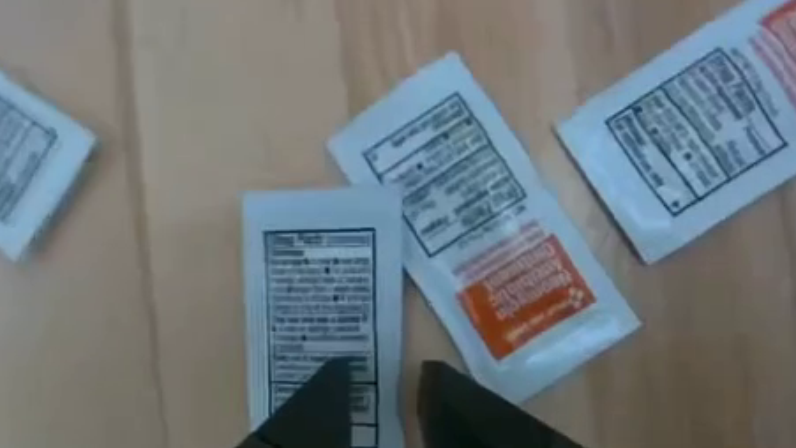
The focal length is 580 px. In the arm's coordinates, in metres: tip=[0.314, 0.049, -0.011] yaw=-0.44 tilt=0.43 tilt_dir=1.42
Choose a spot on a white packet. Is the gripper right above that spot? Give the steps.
White packet: pixel (765, 90)
Spot straight below the gripper: (390, 376)
Error right in the image ~ 0.072 m
Error up in the image ~ 0.055 m
Image right, in the arm's axes = (cos(yaw), sin(yaw)) = (cos(-0.44), sin(-0.44)) = (0.905, -0.426)
Image up, in the arm's axes = (-sin(yaw), cos(yaw)) = (0.426, 0.905)
Move = error right * image right + error up * image up = 0.072 * (0.905, -0.426) + 0.055 * (0.426, 0.905) = (0.089, 0.019) m
Goal = tip + move = (0.314, 0.049) + (0.089, 0.019) = (0.403, 0.068) m
Length of the move = sqrt(0.089**2 + 0.019**2) = 0.091 m
Lined up (within 0.02 m)? 0.091 >= 0.02, so no
